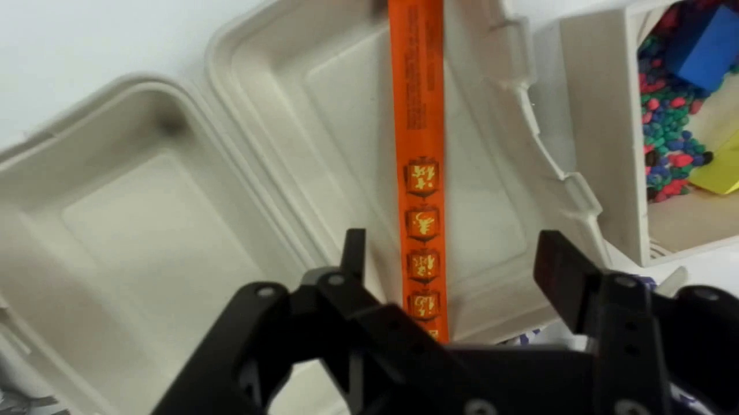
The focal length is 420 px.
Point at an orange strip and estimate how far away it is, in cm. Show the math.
Position in the image: (421, 143)
Opposite edges: (396, 172), (444, 171)
Span in pixels = √((444 − 396)² + (172 − 171)²) = 48 px
Actual span ≈ 2.7 cm
Depth = focal length × actual span / span in pixels = 420 × 2.7 / 48 = 23.6 cm
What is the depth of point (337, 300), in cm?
11.1
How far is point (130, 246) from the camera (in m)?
0.267
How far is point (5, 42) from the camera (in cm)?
23.0
